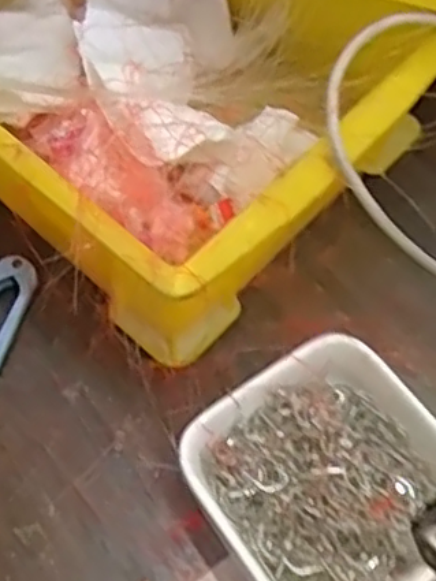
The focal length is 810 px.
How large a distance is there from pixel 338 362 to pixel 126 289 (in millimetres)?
84

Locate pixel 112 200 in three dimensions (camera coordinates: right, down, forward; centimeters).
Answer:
(-4.3, -3.7, 32.5)

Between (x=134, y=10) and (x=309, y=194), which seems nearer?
(x=309, y=194)

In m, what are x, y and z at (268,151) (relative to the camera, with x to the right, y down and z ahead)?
(0.020, -0.056, 0.326)

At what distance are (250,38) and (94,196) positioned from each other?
12.4 cm

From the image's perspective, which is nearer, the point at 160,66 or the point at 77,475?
the point at 77,475

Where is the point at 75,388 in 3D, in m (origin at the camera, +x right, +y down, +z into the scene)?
(-0.057, 0.039, 0.325)

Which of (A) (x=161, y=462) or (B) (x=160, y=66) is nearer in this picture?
(A) (x=161, y=462)

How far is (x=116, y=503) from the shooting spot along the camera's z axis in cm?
30.3

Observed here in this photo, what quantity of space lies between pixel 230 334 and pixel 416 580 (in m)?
0.11

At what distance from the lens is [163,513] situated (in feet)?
0.99

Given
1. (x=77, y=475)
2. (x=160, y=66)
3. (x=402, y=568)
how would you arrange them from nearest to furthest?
1. (x=402, y=568)
2. (x=77, y=475)
3. (x=160, y=66)

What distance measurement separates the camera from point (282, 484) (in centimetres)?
29.2

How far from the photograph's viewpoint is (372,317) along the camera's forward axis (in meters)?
0.34

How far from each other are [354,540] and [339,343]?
6.5cm

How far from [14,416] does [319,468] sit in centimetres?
11.7

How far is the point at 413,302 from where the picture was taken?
0.35 m

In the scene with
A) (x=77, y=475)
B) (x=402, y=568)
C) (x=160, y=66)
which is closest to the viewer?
(x=402, y=568)

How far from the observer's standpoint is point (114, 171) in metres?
0.32

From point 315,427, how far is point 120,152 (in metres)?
0.13

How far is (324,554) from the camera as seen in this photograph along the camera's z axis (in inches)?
11.08

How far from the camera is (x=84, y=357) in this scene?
1.079ft

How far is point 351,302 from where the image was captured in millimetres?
347
